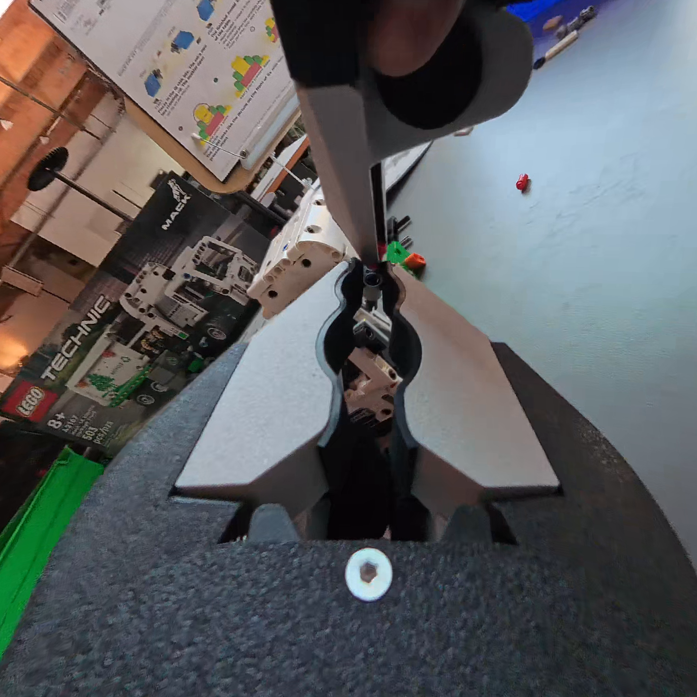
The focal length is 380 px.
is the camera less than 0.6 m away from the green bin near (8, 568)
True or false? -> true
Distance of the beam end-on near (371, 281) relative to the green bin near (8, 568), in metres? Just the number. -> 0.436
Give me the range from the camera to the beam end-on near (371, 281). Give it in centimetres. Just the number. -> 13.4
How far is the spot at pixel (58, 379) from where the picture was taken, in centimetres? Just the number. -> 50.1
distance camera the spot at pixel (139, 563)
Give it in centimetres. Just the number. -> 6.0
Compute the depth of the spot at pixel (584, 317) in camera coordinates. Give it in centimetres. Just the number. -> 14.7
